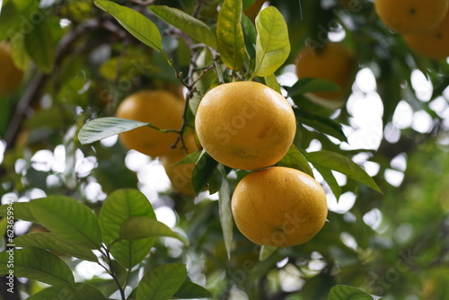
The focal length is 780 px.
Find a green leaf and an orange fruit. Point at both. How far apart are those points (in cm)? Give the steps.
Green leaf: pixel (225, 211), depth: about 71.4 cm
Orange fruit: pixel (245, 125), depth: about 62.6 cm
Gap across the image: about 7.8 cm
Depth gap = 71.4 - 62.6 = 8.8 cm
Total distance = sqrt(gap across the image^2 + depth gap^2) = sqrt(7.8^2 + 8.8^2) = 11.8 cm
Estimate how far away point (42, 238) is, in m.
0.678
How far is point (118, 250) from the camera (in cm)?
68.0
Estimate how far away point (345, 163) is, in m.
0.707
